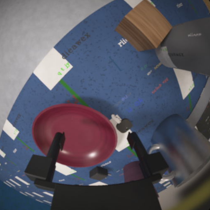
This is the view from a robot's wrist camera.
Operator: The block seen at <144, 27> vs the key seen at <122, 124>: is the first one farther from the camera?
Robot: No
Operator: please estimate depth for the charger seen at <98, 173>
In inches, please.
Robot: 7.1 inches, roughly.
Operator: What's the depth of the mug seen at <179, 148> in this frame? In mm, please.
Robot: 111 millimetres from the camera.
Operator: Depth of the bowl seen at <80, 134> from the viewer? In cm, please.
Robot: Somewhere near 15.0 centimetres.
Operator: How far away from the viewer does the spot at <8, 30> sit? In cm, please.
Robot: The depth is 39.2 centimetres.
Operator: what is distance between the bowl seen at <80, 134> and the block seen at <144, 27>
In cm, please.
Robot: About 16.3 centimetres.
